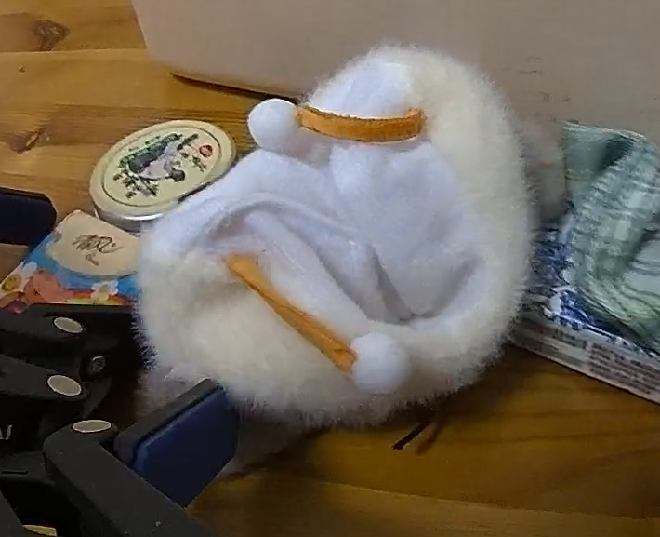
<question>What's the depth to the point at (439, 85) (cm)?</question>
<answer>15.4 cm, roughly.</answer>
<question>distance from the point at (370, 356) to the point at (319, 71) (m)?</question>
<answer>Roughly 0.142 m.</answer>
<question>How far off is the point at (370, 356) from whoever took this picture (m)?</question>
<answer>The point at (370, 356) sits about 0.138 m away.</answer>
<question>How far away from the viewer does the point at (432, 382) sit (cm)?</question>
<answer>14.1 cm from the camera.</answer>
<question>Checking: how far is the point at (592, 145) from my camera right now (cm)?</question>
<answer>The depth is 16.1 cm.</answer>
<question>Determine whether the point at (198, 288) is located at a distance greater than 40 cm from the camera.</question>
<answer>Nope</answer>
